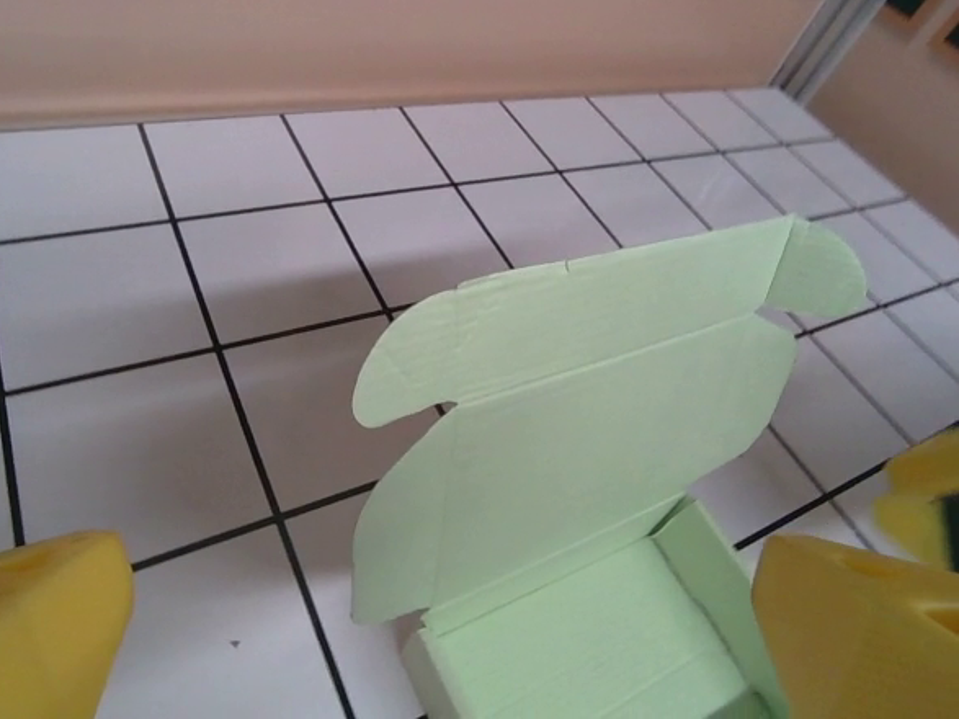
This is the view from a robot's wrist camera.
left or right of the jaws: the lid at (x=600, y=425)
Right.
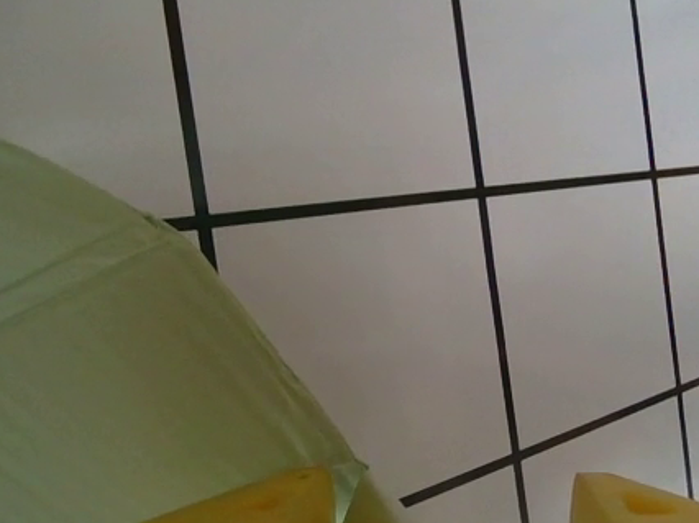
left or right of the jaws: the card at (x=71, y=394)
Left.
